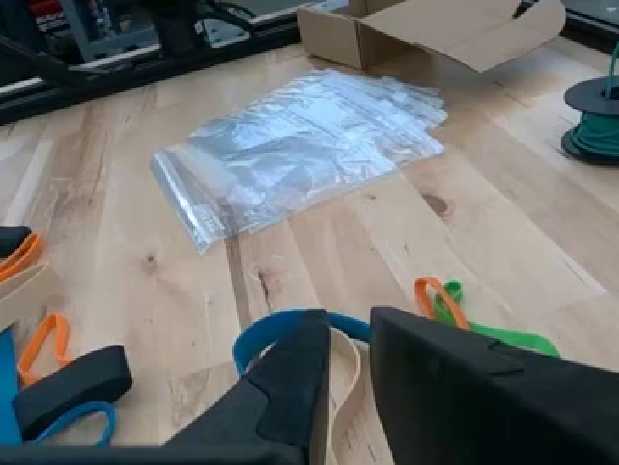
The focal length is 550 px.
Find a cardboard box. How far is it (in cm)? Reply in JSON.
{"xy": [382, 19], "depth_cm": 52.4}
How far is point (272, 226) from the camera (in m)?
0.364
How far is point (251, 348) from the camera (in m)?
0.265
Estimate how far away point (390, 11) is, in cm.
53.8
